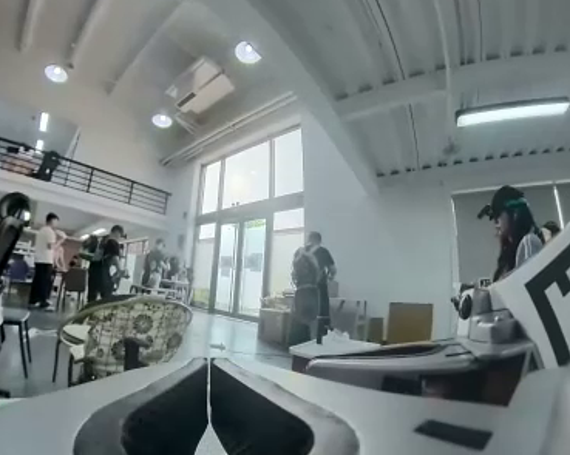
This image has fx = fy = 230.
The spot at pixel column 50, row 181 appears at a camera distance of 3564 mm.
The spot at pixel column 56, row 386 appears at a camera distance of 788 mm.
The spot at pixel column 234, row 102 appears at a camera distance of 5269 mm.
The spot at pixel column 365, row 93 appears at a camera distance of 2081 mm.
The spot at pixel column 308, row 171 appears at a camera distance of 4482 mm.
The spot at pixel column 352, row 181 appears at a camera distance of 4048 mm.
